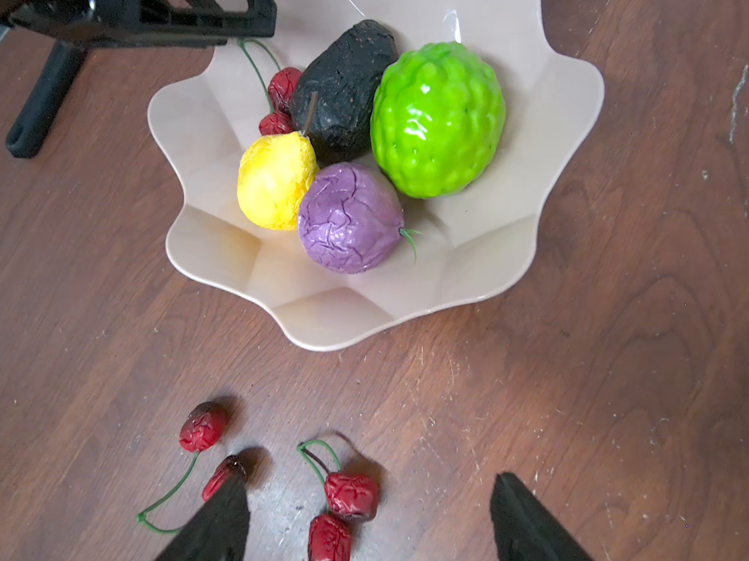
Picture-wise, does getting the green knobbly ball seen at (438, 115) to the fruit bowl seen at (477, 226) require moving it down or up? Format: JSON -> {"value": "down"}
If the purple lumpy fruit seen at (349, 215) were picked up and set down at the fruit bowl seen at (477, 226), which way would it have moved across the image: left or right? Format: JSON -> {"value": "right"}
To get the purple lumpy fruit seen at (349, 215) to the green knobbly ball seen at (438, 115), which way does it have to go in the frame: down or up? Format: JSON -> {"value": "up"}
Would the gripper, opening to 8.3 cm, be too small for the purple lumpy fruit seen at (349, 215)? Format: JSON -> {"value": false}
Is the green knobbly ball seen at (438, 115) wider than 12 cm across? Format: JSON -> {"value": false}
